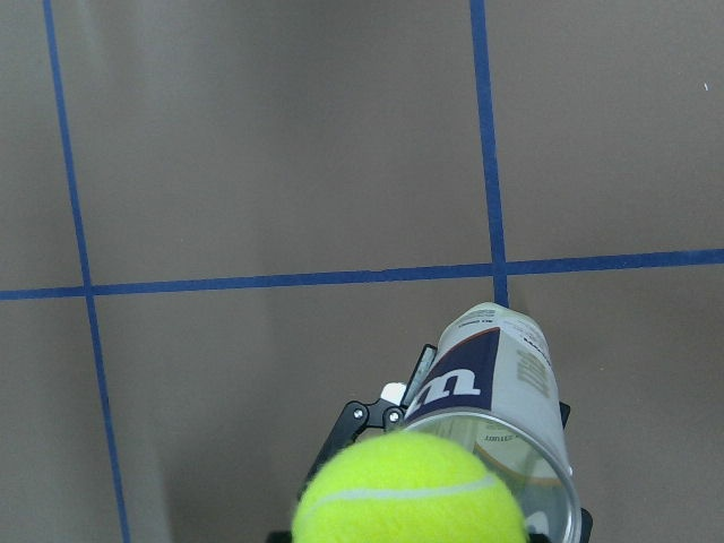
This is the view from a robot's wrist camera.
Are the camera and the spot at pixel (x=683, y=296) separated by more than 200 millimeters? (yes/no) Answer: Yes.
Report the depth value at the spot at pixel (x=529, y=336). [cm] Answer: 26.7 centimeters.
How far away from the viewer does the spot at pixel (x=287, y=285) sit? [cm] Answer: 45.1 centimeters.
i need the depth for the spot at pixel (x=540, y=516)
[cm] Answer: 18.1 centimeters.
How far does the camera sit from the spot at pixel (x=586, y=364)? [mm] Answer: 380 millimeters.
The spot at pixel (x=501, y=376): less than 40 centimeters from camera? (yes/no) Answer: Yes.
